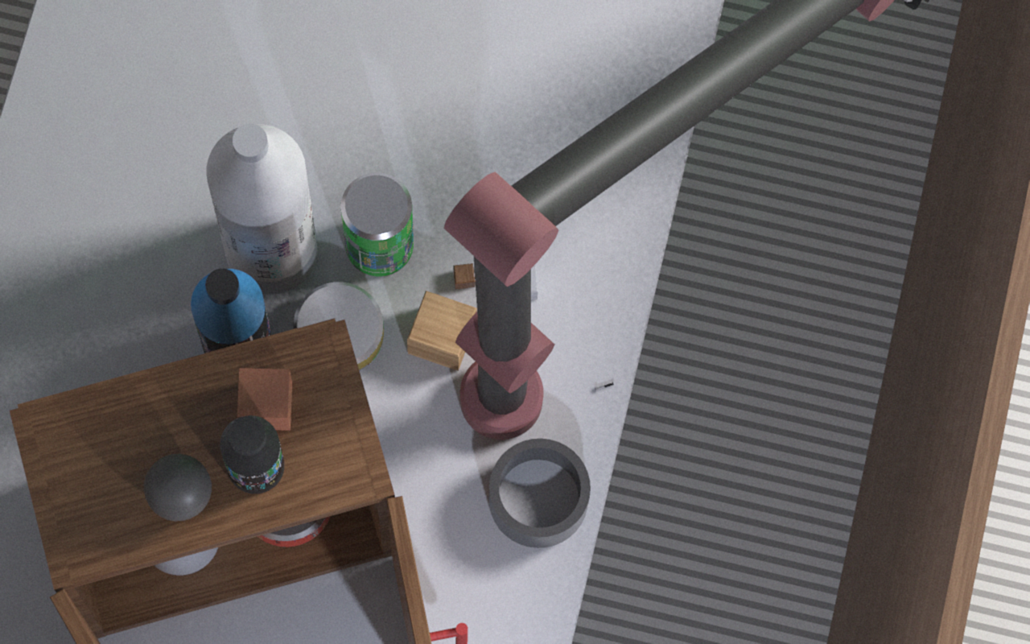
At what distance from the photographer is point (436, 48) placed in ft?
9.270

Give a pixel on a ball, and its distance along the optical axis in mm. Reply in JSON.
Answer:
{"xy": [177, 487], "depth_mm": 2384}

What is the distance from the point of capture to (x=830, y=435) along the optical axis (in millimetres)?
3417

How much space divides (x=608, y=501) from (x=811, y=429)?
0.258 metres

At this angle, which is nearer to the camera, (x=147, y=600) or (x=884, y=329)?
(x=147, y=600)

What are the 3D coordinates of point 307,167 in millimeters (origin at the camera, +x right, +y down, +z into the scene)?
(-201, -151, 2788)

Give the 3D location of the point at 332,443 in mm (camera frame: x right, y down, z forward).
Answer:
(-156, 104, 2455)

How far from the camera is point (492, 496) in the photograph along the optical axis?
2650 millimetres

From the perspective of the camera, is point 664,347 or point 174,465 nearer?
point 174,465

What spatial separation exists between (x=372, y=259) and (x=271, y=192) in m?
0.214

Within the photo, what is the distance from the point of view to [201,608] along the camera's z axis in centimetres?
266.0

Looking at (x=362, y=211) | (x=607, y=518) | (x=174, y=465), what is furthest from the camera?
(x=607, y=518)

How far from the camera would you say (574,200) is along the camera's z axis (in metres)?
2.216

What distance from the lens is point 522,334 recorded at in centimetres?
244.1

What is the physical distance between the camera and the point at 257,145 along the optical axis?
2.464 meters

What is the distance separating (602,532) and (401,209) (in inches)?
32.91

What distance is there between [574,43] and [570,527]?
500 mm

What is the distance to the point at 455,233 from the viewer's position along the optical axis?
2184 mm
